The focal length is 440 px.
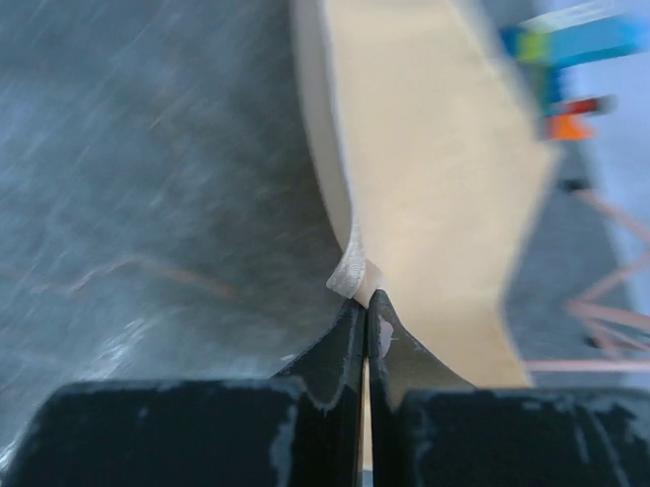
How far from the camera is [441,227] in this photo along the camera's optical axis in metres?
0.45

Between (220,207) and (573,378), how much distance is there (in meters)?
0.69

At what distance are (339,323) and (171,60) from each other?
0.27 metres

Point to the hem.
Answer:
[350, 272]

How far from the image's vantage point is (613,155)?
2.164 feet

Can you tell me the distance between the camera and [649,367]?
18.36 inches

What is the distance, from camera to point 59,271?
28.9 cm

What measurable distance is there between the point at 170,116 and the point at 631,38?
18.96 inches

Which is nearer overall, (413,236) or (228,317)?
(228,317)

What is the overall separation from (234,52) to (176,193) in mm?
113

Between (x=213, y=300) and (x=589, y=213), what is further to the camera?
(x=589, y=213)

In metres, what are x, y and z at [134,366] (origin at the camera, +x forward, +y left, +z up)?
(0.319, 0.131, -0.086)

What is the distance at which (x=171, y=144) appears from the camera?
0.32 m

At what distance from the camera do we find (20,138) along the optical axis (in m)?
0.27

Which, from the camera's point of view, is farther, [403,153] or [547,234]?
[547,234]

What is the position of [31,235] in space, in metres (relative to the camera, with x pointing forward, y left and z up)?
(0.279, 0.173, 0.005)

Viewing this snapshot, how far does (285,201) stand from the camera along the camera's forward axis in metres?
0.37

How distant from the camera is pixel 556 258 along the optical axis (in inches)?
25.12
